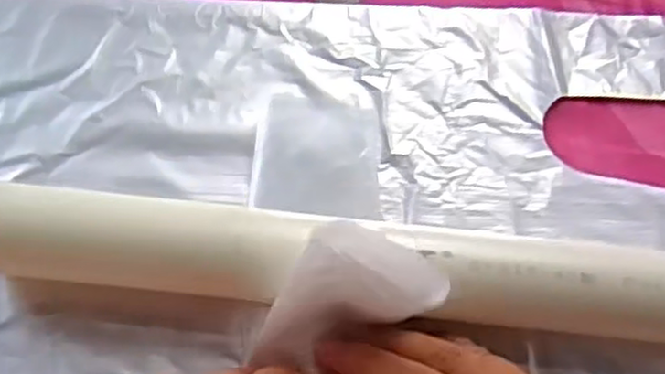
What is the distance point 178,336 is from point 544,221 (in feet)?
0.591

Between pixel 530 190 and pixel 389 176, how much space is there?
69 mm

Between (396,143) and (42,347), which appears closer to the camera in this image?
(42,347)

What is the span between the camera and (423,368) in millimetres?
281

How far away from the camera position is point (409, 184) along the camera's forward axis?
34.5cm

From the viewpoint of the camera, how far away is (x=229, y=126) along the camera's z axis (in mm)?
339

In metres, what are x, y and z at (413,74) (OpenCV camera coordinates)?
(0.040, -0.058, 0.368)

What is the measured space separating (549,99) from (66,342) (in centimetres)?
26.1

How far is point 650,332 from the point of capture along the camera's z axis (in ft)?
0.995

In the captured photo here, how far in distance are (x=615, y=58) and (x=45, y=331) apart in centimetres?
31.6

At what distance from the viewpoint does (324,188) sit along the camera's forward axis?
331mm

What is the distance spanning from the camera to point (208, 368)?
0.297 metres

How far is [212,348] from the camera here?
301 mm

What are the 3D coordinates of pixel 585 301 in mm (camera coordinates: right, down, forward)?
(100, 46, 301)

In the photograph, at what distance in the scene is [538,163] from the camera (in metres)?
0.362

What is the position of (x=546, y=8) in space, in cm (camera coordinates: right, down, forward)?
(11.4, -9.7, 40.1)

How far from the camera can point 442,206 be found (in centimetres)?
34.6

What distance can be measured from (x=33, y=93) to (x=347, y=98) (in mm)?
156

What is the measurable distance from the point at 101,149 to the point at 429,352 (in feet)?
0.563
